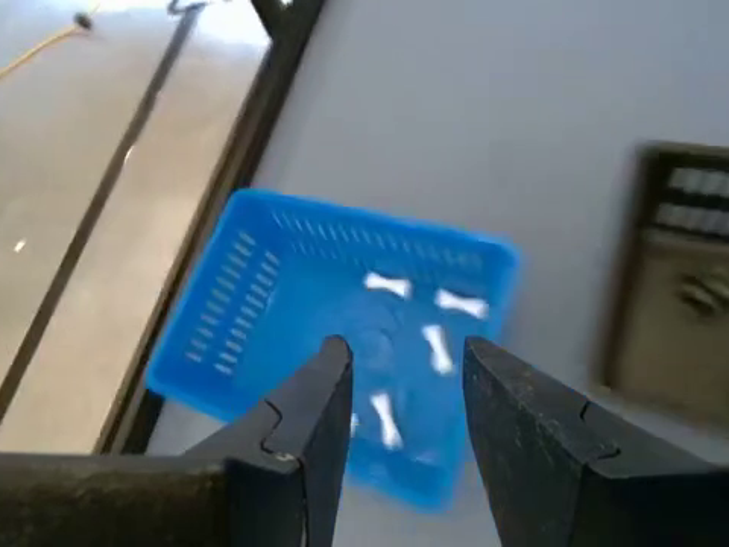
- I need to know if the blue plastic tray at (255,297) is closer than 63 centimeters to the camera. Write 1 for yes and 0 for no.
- 1
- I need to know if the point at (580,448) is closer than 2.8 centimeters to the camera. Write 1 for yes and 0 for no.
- 0
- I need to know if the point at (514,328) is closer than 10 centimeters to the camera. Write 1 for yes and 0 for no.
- 0
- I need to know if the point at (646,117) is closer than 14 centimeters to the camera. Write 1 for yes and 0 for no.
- 0
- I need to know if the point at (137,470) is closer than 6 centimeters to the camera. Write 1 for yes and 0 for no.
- 1
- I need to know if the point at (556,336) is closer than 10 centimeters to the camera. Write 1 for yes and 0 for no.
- 0
